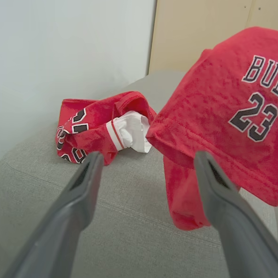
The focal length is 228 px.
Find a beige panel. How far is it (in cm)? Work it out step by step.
Location: (209, 9)
Endpoints: (156, 11), (246, 22)
Size in pixels = √((246 - 156)² + (22 - 11)²) = 91 px
Real size ≈ 55.3 cm
Depth = focal length × real size / size in pixels = 228 × 55.3 / 91 = 138.6 cm
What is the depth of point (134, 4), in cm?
124.7
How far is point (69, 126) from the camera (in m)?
0.400
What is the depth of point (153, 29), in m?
1.599
